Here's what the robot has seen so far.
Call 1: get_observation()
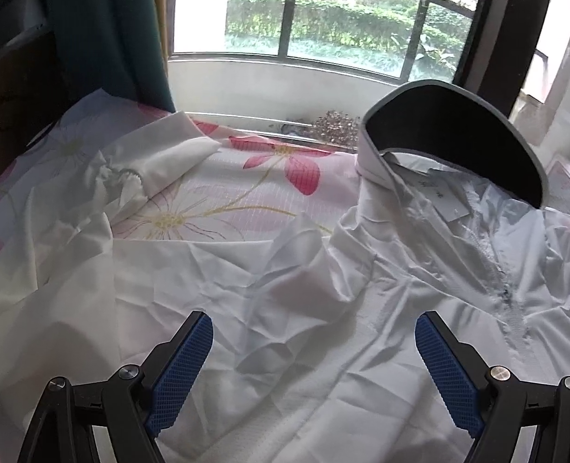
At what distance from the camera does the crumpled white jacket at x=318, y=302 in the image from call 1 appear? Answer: approx. 132 millimetres
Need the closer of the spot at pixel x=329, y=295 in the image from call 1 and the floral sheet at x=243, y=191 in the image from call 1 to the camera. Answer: the spot at pixel x=329, y=295 in the image from call 1
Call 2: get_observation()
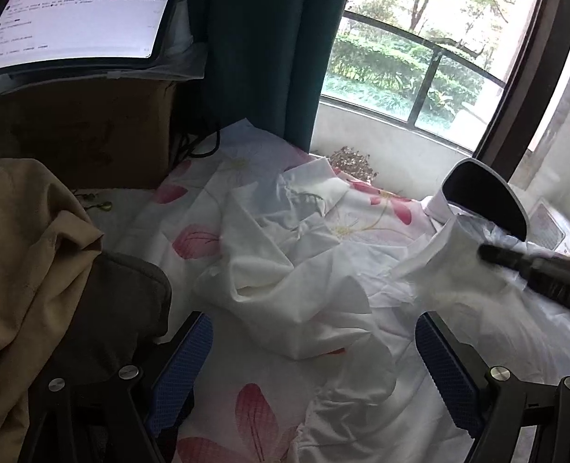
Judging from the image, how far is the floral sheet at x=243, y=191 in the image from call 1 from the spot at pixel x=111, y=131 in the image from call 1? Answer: approx. 155 millimetres
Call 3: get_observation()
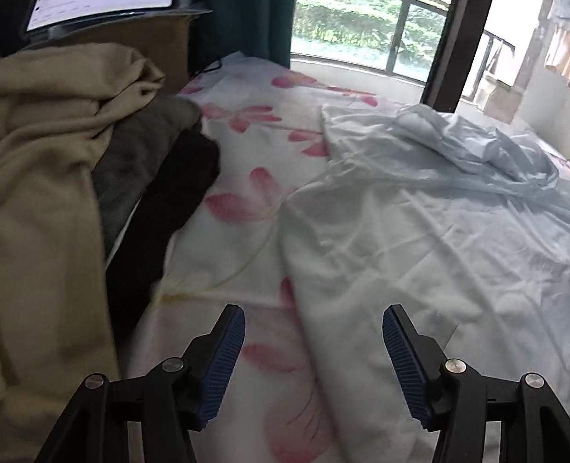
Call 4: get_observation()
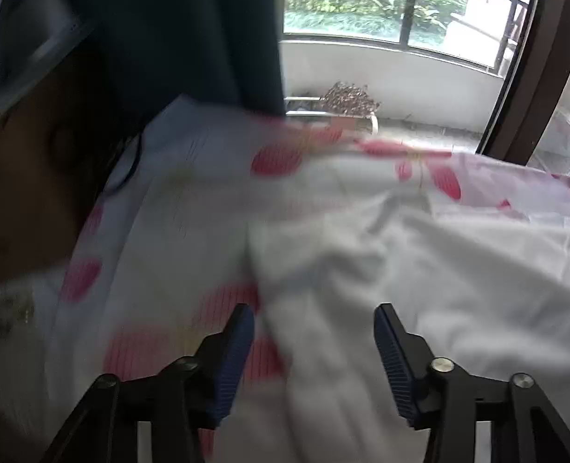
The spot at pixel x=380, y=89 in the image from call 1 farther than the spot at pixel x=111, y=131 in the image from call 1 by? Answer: approx. 1195 millimetres
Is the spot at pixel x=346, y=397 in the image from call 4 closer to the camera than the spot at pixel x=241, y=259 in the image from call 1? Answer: yes
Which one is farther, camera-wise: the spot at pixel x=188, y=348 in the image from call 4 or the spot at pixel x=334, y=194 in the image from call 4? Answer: the spot at pixel x=334, y=194 in the image from call 4
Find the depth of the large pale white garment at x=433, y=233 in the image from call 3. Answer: approx. 220 millimetres
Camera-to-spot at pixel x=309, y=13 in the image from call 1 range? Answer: approx. 1276 millimetres
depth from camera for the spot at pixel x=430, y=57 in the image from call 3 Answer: approx. 1583 millimetres
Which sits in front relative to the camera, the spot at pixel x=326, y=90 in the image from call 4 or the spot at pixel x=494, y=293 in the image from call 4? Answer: the spot at pixel x=494, y=293 in the image from call 4
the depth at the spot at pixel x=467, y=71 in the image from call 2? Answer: approx. 1397 millimetres
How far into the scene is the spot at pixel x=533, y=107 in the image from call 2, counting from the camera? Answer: approx. 331 millimetres
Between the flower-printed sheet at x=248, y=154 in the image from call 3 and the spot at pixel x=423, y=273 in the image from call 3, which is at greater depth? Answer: the flower-printed sheet at x=248, y=154 in the image from call 3
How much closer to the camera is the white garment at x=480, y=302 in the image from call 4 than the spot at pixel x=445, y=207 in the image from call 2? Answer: 180 millimetres
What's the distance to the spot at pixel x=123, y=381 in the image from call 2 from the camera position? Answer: approx. 65 millimetres
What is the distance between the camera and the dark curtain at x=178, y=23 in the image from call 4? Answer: approx. 157 millimetres
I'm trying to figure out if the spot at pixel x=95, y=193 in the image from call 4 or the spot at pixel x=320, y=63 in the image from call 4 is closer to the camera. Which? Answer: the spot at pixel x=95, y=193 in the image from call 4
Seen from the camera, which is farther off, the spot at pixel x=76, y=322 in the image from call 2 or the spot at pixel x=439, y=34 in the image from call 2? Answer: the spot at pixel x=439, y=34 in the image from call 2
